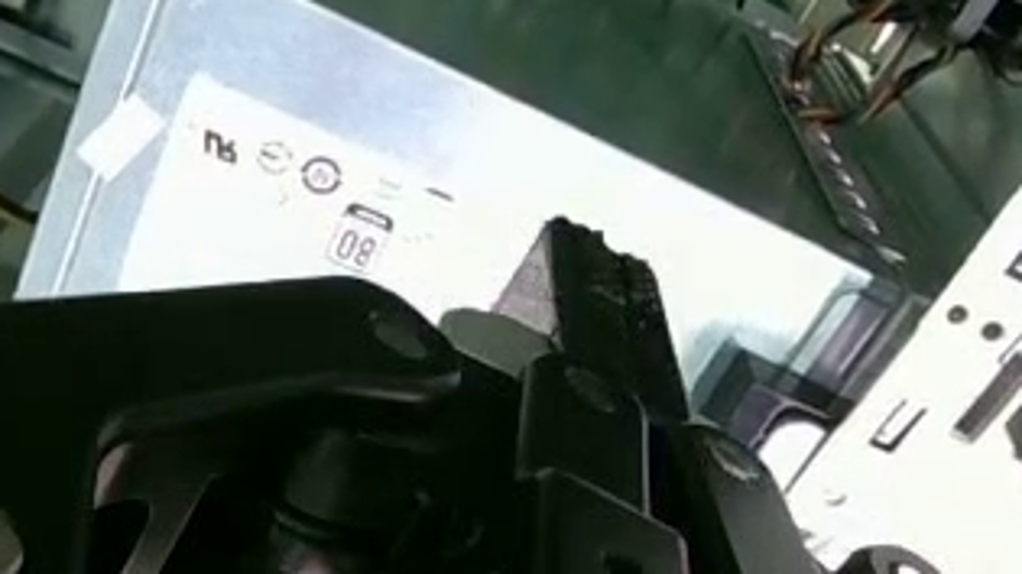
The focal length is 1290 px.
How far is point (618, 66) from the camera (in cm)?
25.0
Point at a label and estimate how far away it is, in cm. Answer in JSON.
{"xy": [261, 199], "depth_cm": 21.7}
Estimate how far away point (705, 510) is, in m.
0.116
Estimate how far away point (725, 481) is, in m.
0.122
